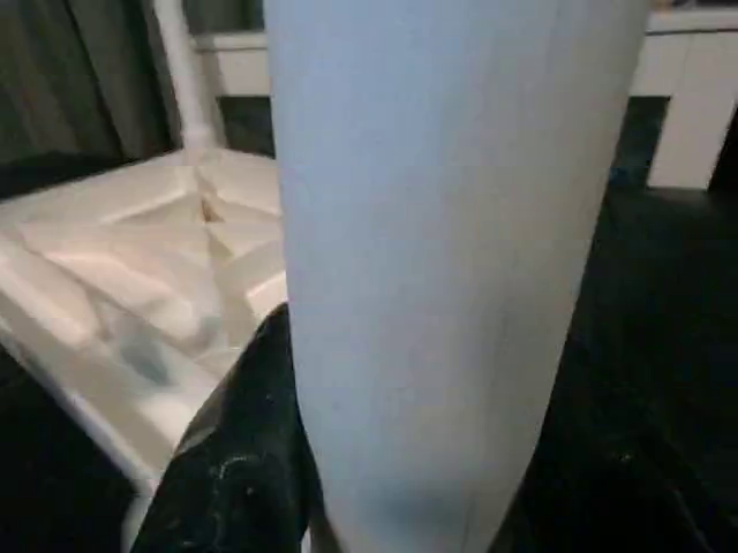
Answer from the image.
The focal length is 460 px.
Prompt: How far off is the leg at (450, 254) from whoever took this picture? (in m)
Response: It's roughly 0.051 m from the lens.

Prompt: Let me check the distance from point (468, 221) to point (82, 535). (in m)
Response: I'd say 0.238 m.

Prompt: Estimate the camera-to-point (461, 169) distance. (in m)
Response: Around 0.047 m.

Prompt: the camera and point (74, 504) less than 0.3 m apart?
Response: yes

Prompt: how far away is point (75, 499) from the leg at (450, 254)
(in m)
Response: It's about 0.249 m.

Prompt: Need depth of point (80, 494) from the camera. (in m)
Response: 0.219 m from the camera.

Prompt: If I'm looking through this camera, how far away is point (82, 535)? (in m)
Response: That's 0.201 m.

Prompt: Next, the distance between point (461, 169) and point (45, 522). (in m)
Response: They're about 0.257 m apart.

